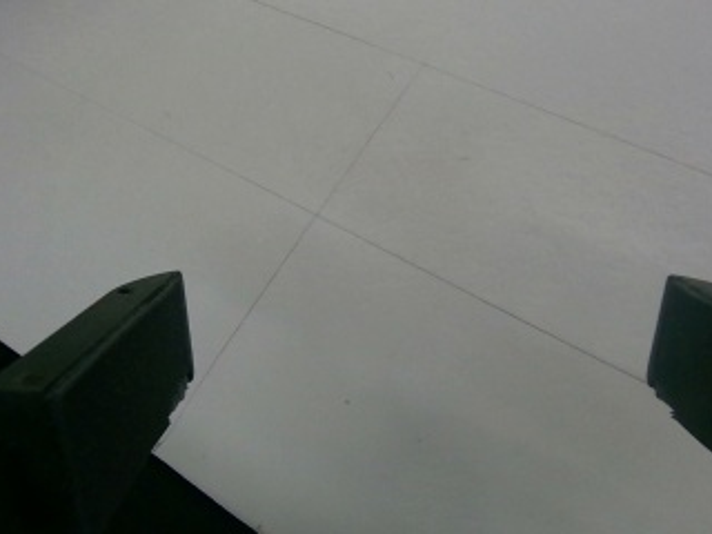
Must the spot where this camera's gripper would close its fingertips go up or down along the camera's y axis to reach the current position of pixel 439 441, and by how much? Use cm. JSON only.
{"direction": "down", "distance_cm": 5.4}

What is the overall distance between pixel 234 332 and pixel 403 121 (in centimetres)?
11.8

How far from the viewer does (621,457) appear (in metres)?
0.157

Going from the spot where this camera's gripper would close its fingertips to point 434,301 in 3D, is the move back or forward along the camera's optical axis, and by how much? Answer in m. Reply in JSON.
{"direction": "forward", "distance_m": 0.073}

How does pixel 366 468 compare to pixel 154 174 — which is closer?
pixel 366 468

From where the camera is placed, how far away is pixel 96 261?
20.9 centimetres

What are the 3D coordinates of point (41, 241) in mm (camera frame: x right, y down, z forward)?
(-138, -11, 216)

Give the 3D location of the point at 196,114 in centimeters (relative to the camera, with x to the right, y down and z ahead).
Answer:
(-7.6, -7.3, 23.3)

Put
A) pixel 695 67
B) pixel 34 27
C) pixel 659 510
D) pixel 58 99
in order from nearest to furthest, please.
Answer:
pixel 659 510
pixel 695 67
pixel 58 99
pixel 34 27

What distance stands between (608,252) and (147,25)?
0.254 meters

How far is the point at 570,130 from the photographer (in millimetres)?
206

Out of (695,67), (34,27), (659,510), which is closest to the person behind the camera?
(659,510)

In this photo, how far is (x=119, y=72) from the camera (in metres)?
0.250

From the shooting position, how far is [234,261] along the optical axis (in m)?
0.201

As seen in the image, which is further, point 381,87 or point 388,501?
point 381,87

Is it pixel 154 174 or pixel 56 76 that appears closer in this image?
pixel 154 174

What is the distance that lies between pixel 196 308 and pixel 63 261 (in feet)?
0.218

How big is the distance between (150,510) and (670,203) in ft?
0.743

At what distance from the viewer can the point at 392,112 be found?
220 millimetres

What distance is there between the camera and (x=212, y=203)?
0.213m

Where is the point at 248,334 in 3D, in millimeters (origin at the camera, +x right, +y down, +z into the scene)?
(-41, 26, 189)

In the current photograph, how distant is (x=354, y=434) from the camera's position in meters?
0.170

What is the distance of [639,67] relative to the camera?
0.214 metres

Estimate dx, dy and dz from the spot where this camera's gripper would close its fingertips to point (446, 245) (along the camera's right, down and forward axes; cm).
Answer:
(2.3, -1.5, 8.1)

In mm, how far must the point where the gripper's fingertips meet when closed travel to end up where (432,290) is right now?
77

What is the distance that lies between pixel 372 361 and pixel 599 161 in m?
0.126

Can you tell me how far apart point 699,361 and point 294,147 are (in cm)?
17.7
